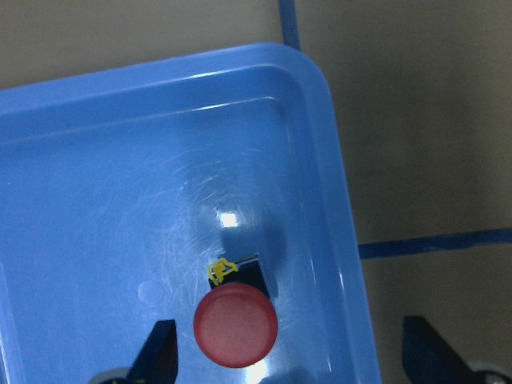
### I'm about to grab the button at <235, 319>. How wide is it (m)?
0.04 meters

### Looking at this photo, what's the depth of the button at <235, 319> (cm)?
16 centimeters

